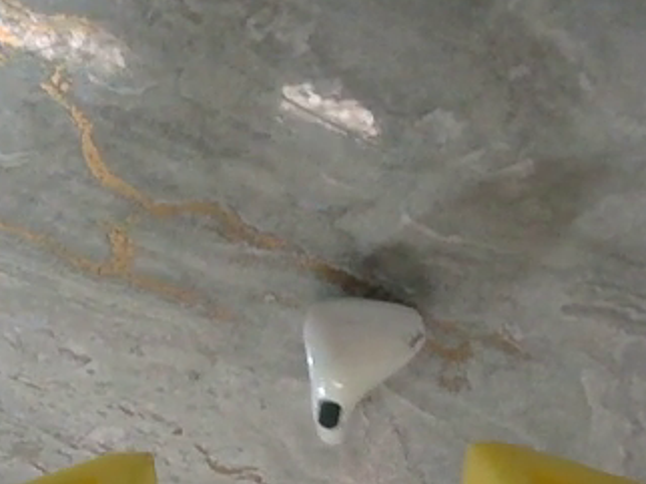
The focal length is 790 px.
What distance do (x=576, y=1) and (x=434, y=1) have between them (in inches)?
0.60

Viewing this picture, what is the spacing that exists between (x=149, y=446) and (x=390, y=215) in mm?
66

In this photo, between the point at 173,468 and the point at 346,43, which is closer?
the point at 346,43

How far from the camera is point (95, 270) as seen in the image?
113 millimetres

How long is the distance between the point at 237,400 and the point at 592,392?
56 millimetres

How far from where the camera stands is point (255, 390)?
0.128 m

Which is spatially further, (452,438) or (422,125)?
(452,438)

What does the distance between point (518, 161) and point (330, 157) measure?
0.023 m

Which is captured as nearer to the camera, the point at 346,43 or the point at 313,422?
the point at 346,43

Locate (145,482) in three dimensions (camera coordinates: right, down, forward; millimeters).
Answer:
(-20, 27, 88)

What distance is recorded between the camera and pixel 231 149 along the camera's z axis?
3.87 inches

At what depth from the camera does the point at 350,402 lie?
11.4 cm

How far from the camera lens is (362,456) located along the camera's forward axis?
0.451ft

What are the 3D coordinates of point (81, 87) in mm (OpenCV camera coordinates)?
(-29, -19, 94)

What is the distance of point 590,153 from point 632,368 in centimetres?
4.0

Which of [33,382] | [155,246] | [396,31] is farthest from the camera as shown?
[33,382]

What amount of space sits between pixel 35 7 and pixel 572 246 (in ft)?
0.242

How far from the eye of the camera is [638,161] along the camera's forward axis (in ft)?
0.315

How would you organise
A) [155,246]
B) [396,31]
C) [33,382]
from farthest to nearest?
[33,382] > [155,246] > [396,31]

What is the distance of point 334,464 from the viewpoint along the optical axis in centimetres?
14.0

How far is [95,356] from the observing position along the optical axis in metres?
0.125

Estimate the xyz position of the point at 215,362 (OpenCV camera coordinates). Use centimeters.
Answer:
(-1.7, 1.9, 12.4)

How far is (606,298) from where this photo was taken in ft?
0.363
